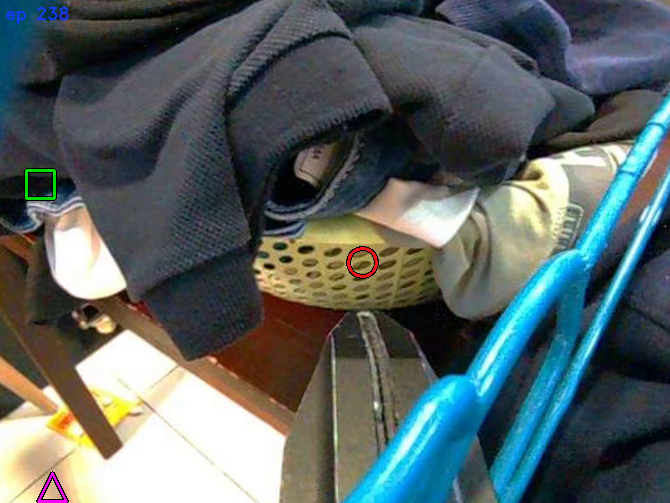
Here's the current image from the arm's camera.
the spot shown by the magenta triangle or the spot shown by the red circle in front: The spot shown by the red circle.
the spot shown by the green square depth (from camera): 210 millimetres.
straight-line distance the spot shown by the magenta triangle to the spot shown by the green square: 919 millimetres.
